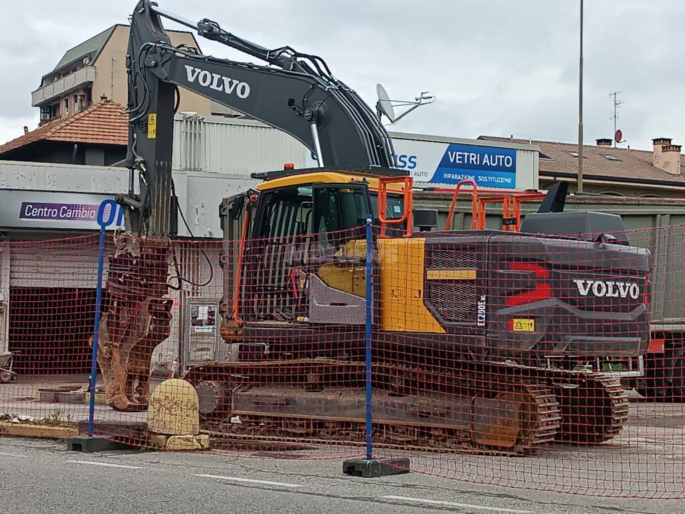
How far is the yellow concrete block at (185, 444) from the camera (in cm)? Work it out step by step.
Opposite edges: (165, 446), (201, 446)
True size ≈ 39.5 cm
Apparent size = 201 − 165 = 36 px
Focal length ≈ 1070 px
Depth = focal length × true size / apparent size = 1070 × 39.5 / 36 = 1174.0 cm
